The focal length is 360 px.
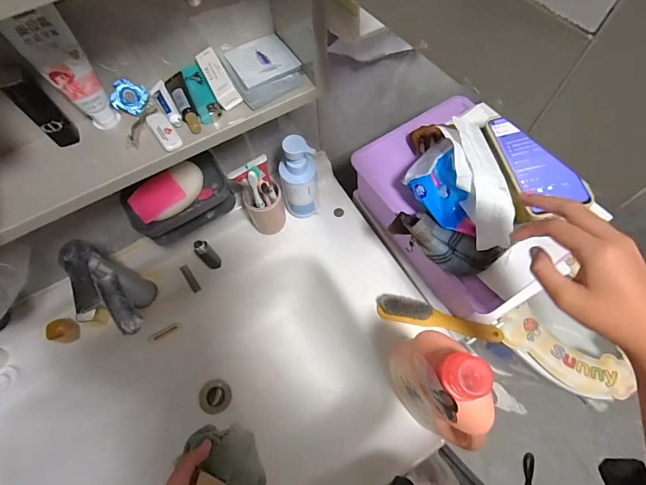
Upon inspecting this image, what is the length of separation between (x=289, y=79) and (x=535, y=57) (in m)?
0.268

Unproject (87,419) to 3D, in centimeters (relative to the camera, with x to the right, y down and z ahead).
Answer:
(-38.1, 28.6, 58.5)

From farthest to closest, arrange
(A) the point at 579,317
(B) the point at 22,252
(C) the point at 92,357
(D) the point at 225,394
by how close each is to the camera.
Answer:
(D) the point at 225,394 > (C) the point at 92,357 > (B) the point at 22,252 > (A) the point at 579,317

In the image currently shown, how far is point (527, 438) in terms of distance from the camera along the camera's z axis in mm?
1214

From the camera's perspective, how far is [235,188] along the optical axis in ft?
1.841

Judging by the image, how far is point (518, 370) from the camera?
3.924ft

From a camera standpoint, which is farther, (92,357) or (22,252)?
(92,357)

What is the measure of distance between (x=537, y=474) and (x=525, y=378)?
30.5 cm

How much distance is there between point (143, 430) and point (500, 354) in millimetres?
1082

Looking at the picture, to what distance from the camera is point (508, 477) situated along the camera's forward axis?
3.924 feet

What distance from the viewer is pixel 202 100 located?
370 mm

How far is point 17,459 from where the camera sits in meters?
0.537

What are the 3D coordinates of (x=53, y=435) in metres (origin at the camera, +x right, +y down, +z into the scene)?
(-0.420, 0.302, 0.564)

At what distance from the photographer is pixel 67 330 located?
0.576 m

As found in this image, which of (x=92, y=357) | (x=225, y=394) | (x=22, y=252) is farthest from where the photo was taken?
(x=225, y=394)

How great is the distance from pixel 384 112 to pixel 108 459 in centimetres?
75.0

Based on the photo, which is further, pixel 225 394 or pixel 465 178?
pixel 225 394

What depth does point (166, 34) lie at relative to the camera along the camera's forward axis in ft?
1.327

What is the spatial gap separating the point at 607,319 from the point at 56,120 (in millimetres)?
499

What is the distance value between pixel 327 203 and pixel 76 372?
504mm

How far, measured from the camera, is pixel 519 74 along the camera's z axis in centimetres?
18.4

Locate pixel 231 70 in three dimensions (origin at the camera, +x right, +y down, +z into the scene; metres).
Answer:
(-0.097, -0.182, 0.384)

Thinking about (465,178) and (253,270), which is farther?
(253,270)
